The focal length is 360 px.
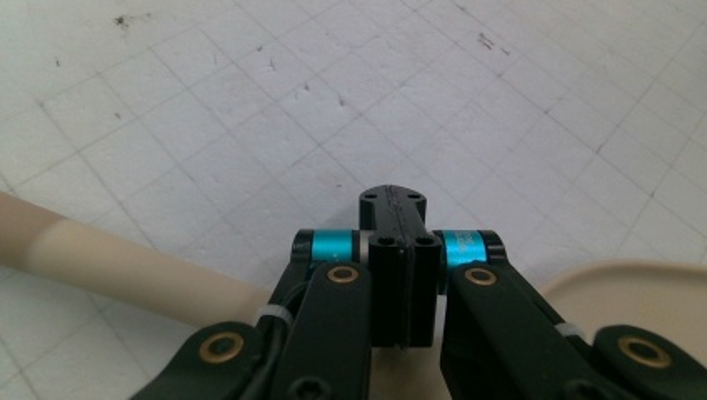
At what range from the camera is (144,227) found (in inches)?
4.17

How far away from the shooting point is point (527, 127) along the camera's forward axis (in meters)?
0.14

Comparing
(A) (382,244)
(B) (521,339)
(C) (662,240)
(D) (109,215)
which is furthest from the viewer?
(C) (662,240)

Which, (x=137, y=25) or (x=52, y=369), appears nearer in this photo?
(x=52, y=369)

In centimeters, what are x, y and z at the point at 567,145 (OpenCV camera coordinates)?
(8.3, -2.1, 13.9)

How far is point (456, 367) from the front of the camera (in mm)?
70

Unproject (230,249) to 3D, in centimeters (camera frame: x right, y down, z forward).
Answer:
(-3.6, 1.4, 10.7)

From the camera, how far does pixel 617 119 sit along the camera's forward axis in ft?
0.48

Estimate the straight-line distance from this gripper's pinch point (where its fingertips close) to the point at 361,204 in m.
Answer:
0.02

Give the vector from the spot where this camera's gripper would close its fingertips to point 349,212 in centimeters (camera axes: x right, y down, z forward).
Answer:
(-1.1, -0.3, 0.3)

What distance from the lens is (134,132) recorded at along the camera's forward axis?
11.8 centimetres

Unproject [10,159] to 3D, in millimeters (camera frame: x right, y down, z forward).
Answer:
(-104, -12, 109)

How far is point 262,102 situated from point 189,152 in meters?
0.03

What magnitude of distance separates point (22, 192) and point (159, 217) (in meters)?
0.04

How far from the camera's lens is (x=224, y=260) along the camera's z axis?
0.10 metres

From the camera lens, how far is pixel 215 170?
0.382 ft

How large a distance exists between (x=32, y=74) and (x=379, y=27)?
0.419 ft

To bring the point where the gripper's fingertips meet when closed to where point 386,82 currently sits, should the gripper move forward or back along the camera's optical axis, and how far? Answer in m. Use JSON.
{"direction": "forward", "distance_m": 0.027}

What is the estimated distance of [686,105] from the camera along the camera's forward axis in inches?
6.15

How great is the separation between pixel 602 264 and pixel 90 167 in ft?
0.55

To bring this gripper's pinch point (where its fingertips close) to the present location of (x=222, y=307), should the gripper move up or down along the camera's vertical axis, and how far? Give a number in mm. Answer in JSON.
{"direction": "down", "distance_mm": 17}

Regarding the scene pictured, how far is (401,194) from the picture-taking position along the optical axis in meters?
0.09

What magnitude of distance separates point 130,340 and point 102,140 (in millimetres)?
64

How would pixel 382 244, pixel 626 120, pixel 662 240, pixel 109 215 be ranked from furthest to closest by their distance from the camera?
pixel 626 120
pixel 662 240
pixel 109 215
pixel 382 244

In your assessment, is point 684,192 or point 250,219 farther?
point 684,192

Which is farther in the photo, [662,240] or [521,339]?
[662,240]
